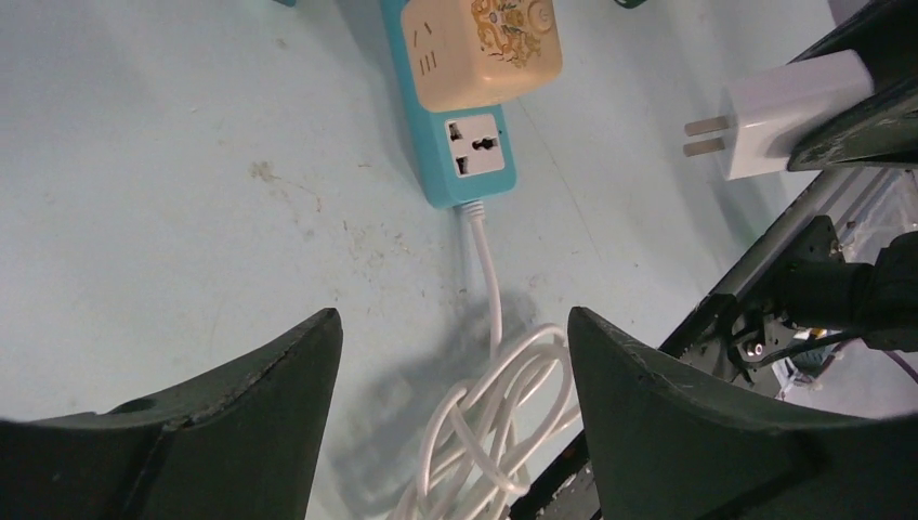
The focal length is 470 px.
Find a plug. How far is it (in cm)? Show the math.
Location: (785, 100)
Endpoints: (748, 77), (800, 139)
Span in the image = √((800 − 748)² + (139 − 77)²) = 81 px
Real span ≈ 3.1 cm
Depth = focal length × real span / span in the image = 470 × 3.1 / 81 = 18.0 cm
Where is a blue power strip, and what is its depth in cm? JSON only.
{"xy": [450, 189], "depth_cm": 26.7}
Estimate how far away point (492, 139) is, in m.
0.278
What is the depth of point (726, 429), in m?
0.061
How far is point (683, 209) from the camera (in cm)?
39.9
